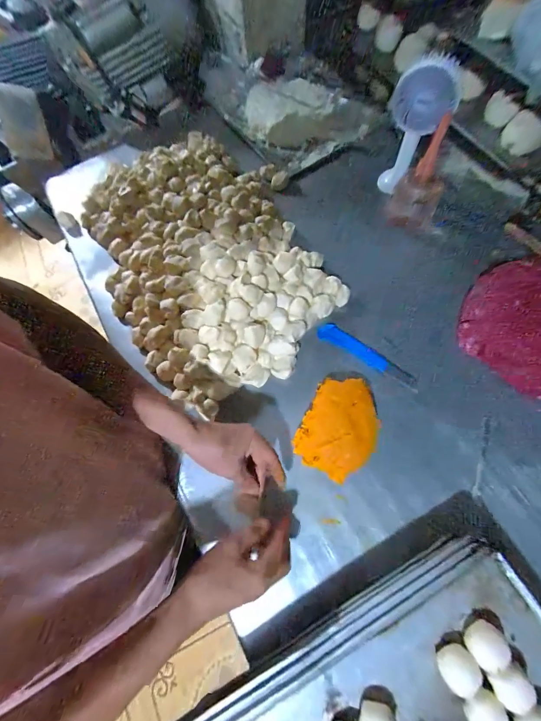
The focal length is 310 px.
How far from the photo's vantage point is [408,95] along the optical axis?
54.9cm

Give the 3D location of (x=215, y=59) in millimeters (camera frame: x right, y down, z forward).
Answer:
(-150, -825, 841)

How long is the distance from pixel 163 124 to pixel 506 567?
4.050 feet

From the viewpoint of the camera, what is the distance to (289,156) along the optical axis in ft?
2.588

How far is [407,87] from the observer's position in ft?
1.749

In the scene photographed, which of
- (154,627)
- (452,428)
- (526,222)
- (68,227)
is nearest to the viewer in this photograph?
(154,627)

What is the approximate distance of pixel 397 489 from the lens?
496 millimetres

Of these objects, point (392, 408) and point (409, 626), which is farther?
point (392, 408)

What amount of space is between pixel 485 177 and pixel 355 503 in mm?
770

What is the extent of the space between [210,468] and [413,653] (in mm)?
314

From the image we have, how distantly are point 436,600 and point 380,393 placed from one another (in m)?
0.287

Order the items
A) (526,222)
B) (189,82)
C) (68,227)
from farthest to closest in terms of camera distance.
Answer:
(189,82)
(68,227)
(526,222)

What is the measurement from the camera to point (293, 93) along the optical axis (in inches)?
31.08

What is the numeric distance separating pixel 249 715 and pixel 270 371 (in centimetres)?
42.8

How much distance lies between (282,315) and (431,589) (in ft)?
1.433

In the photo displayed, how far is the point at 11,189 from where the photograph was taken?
94.7cm

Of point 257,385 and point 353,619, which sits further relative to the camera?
point 257,385

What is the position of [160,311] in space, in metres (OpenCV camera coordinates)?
(-0.202, -0.090, 0.566)

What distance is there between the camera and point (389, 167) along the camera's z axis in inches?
27.00

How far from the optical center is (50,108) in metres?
0.808

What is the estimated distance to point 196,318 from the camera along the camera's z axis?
549 mm

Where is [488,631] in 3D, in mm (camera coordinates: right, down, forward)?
(239, 296, 336)

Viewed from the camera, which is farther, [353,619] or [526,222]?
[526,222]
